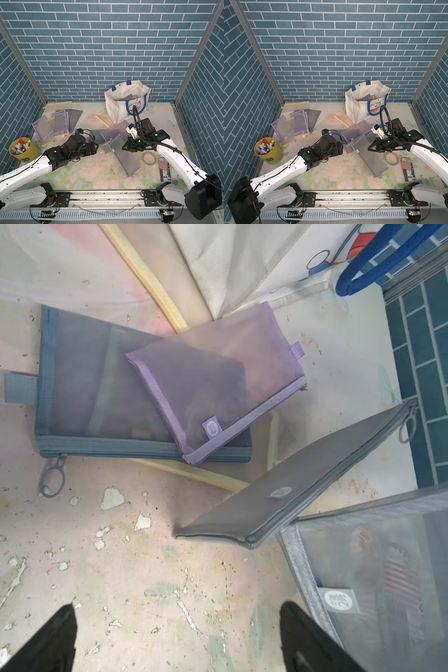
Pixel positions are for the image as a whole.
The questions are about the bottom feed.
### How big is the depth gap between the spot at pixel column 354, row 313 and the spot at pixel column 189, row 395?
Close to 327 millimeters.

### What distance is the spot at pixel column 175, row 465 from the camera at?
Close to 252 millimeters.

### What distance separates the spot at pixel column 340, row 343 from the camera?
Close to 525 millimeters.

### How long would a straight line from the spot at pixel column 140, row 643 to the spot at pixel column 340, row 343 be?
Best guess: 545 millimeters.

